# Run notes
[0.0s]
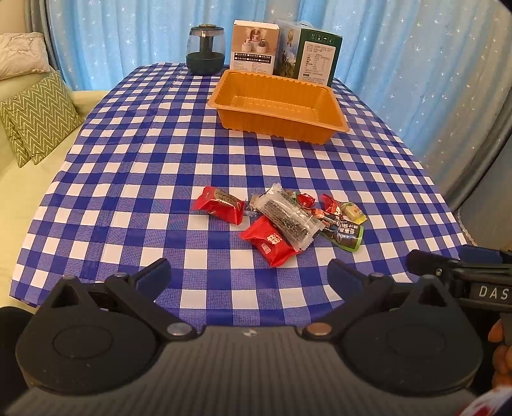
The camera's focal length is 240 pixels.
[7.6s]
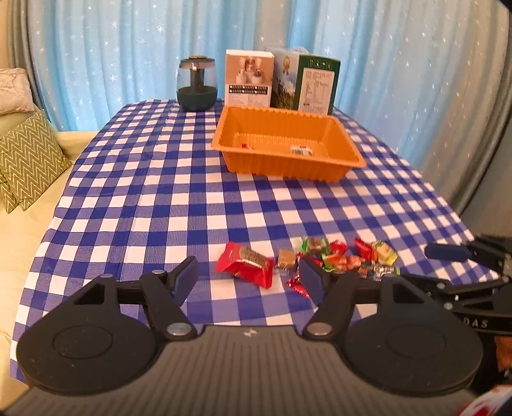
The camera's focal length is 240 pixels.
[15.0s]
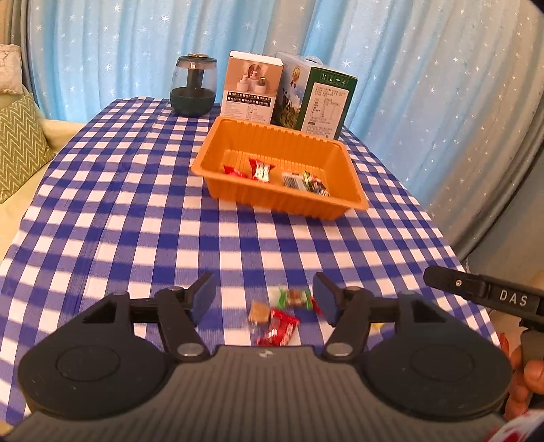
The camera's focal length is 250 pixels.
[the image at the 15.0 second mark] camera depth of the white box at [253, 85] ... 563 mm.
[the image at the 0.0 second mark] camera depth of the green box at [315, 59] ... 553 mm.
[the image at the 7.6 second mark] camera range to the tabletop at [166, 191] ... 381 mm.
